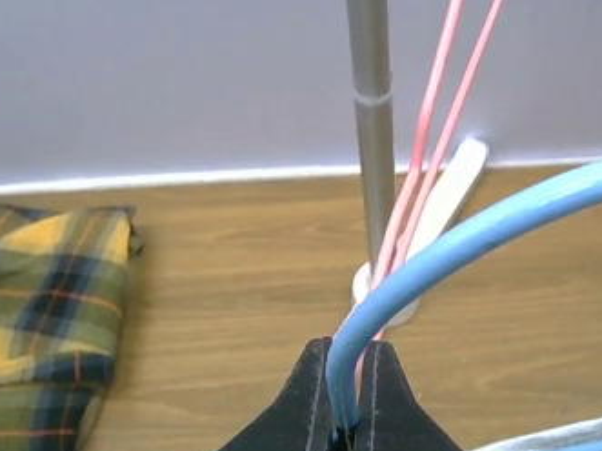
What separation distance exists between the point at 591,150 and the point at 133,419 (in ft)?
1.654

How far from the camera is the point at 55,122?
718 mm

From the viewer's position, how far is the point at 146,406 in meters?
0.613

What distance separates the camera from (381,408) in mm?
103

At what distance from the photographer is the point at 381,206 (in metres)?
0.512

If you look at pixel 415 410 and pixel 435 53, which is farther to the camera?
pixel 435 53

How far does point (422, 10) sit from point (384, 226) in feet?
0.620

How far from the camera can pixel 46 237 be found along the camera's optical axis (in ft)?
2.219

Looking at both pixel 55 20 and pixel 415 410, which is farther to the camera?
pixel 55 20

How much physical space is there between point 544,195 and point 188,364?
1.898ft

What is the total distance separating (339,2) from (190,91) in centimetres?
16.9

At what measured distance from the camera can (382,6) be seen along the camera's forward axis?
14.70 inches

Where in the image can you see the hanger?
[524,215]

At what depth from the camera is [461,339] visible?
60.3 centimetres

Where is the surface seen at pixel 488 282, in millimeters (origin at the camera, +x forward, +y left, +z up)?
(632, -170, -52)

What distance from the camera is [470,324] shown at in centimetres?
61.0

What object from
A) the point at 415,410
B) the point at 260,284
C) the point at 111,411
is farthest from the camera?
the point at 260,284

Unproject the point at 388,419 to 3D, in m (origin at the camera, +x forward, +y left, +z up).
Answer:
(0.097, -0.012, -0.027)
